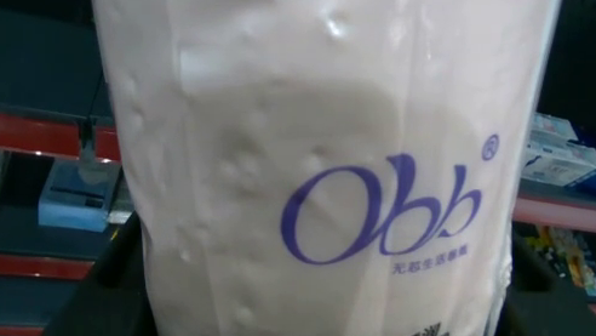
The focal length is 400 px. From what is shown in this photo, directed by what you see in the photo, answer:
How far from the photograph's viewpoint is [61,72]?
1.358ft

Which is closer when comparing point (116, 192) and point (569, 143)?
point (569, 143)

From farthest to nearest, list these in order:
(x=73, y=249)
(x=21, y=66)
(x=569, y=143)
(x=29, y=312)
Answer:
(x=29, y=312)
(x=73, y=249)
(x=569, y=143)
(x=21, y=66)

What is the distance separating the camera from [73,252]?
70.1 cm

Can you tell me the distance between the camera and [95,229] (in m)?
0.725

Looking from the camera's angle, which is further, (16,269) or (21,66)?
(16,269)

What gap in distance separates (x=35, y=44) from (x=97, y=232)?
1.348 feet

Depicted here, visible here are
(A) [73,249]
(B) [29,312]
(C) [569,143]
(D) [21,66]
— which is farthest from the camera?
(B) [29,312]

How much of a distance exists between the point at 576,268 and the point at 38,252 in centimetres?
124.2

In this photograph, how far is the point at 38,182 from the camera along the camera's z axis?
0.736 metres

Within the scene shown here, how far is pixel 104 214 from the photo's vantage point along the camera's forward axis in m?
0.717

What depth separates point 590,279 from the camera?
3.429ft

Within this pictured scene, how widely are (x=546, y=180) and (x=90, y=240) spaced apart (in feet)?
2.483

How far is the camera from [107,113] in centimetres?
40.5

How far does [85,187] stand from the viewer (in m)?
0.729

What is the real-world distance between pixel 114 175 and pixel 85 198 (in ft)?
0.232

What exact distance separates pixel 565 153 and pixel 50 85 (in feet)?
2.051

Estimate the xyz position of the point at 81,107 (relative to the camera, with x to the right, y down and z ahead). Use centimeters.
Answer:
(-22.3, -6.2, 39.9)

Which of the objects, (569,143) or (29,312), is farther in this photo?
(29,312)

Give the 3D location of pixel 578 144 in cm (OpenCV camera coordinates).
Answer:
(38.1, -3.1, 56.2)

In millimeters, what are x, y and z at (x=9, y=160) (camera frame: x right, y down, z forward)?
(-555, -14, 730)

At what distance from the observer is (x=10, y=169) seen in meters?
0.728

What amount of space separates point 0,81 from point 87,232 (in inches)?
16.13
